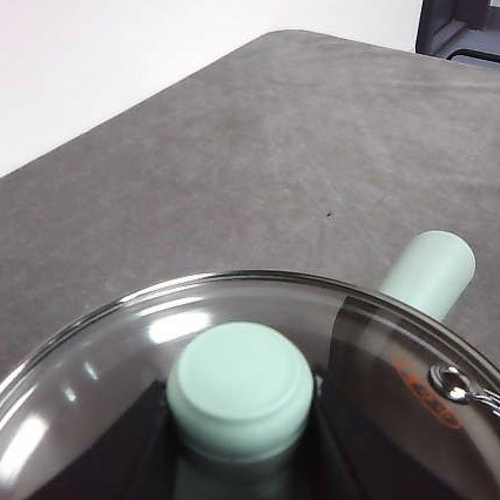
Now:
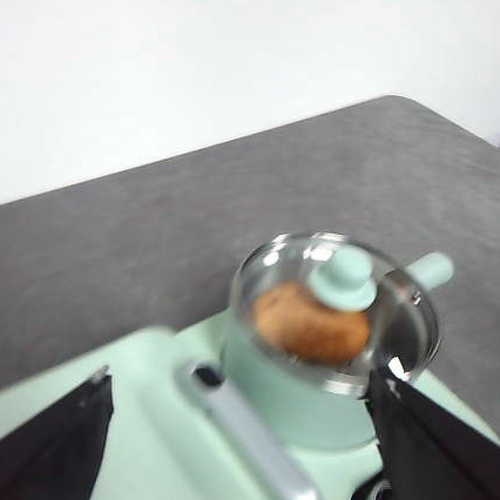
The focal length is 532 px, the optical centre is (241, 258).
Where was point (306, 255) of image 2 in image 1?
[169, 333]
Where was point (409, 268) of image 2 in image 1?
[394, 279]
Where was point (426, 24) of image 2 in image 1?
out of view
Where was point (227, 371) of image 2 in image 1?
out of view
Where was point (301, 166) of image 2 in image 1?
[172, 152]
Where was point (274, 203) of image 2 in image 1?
[141, 220]
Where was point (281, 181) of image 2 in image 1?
[146, 183]
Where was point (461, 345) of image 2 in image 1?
out of view
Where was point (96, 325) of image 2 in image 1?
out of view
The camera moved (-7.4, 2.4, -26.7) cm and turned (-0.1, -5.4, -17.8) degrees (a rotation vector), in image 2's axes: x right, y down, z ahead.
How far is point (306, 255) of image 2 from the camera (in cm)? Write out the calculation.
In image 1: (169, 333)
Lens distortion: small
Without the rotation = (169, 333) rotated by (0.1, 5.4, 17.8) degrees = (200, 314)
Parallax in x = 200 - 306 = -106 px
Pixels from centre = 200 - 241 = -41 px
Depth = (focal length * move right - pixels from centre * move ahead) / parallax = (532 * (-7.4) - (-41) * (-26.7)) / (-106) = (-3936.8 - 1094.7) / (-106) = -5031.5 / (-106) = 47.5 cm
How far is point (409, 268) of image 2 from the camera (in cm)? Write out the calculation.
In image 1: (394, 279)
Lens distortion: small
Without the rotation = (394, 279) rotated by (0.1, 5.4, 17.8) degrees = (435, 334)
Parallax in y = 334 - 268 = 66 px
Pixels from centre = 334 - 258 = 76 px
Depth = (focal length * move down - pixels from centre * move ahead) / parallax = (532 * 2.4 - 76 * (-26.7)) / 66 = (1276.8 - (-2029.2)) / 66 = 3306 / 66 = 50.1 cm
